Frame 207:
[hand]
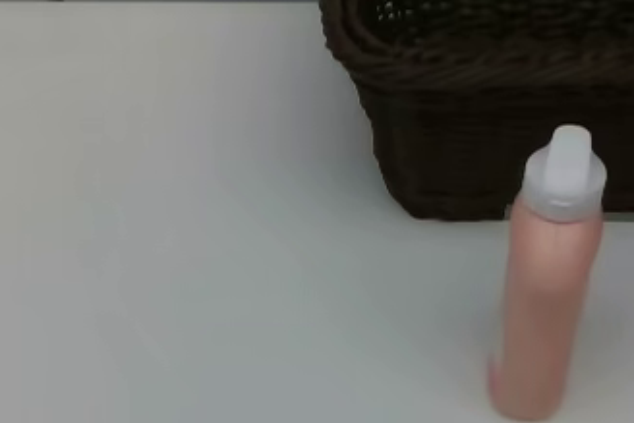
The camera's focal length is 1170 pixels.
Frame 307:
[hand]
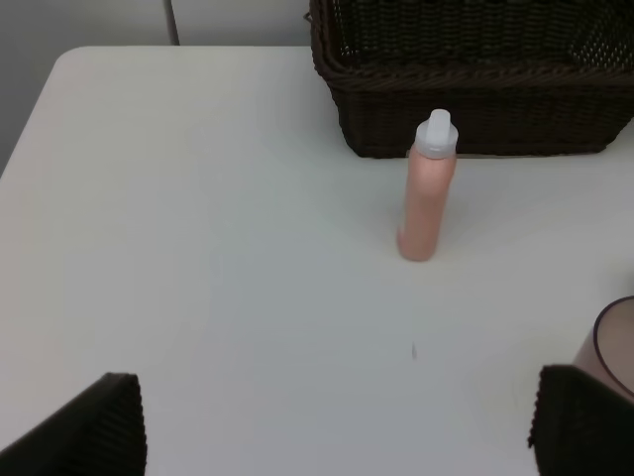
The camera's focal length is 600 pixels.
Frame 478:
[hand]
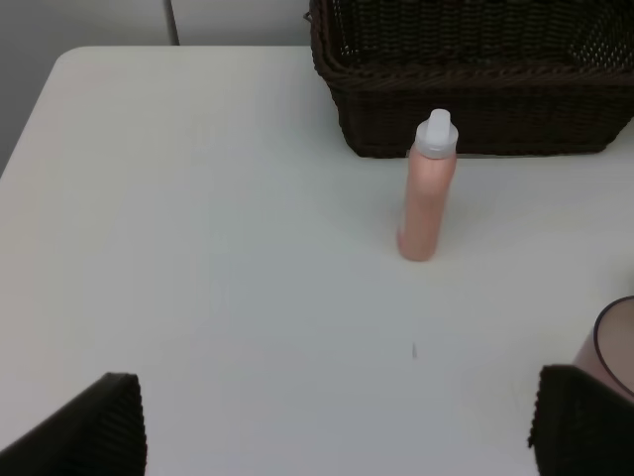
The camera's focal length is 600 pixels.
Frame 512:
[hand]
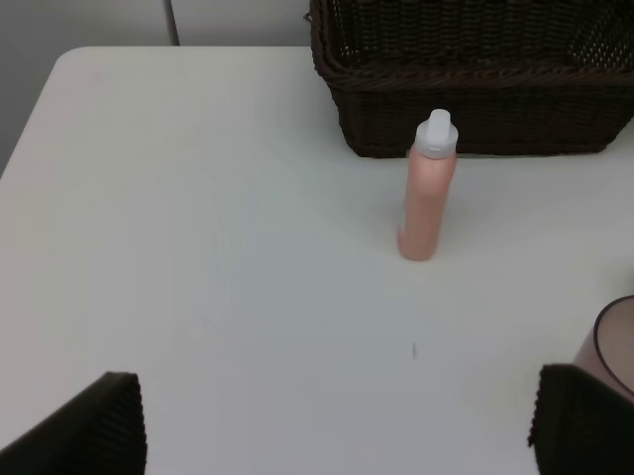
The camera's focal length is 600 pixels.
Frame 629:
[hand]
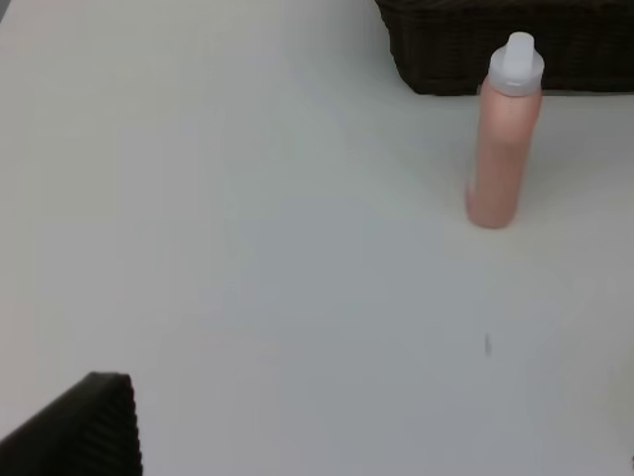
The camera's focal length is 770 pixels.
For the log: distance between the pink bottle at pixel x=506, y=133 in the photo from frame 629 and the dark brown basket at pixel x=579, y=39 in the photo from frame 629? roughly 127mm
